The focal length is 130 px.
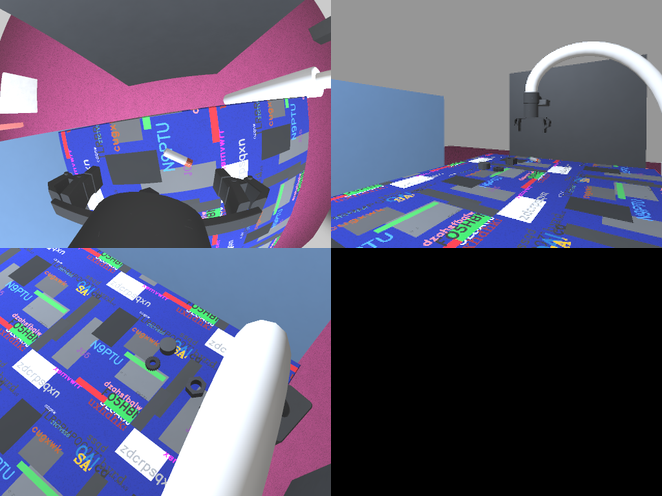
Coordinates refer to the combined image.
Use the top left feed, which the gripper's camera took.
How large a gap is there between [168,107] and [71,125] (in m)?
0.852

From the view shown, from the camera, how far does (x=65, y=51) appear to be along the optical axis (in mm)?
898

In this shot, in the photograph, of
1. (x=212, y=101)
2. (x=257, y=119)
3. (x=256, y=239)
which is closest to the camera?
(x=257, y=119)

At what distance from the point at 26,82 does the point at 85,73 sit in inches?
31.08

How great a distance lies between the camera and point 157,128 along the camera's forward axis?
8.63 inches

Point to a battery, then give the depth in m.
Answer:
(177, 157), 0.207 m

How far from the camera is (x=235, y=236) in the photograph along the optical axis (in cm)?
23.4

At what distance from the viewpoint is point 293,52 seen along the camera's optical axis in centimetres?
80.4

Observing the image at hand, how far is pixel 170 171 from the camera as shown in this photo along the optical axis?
224 mm

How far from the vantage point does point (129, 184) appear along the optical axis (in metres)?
0.229

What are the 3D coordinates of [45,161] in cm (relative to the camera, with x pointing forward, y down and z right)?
(39.2, 16.4, -52.9)

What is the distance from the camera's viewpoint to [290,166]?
0.215 metres

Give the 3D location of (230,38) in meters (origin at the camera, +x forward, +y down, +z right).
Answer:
(0.371, -0.315, 0.239)

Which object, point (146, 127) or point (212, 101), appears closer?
point (146, 127)

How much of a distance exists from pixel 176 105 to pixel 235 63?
1.911 ft

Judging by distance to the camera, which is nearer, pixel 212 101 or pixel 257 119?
pixel 257 119

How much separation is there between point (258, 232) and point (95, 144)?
51.6cm

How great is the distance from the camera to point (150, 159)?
224 mm
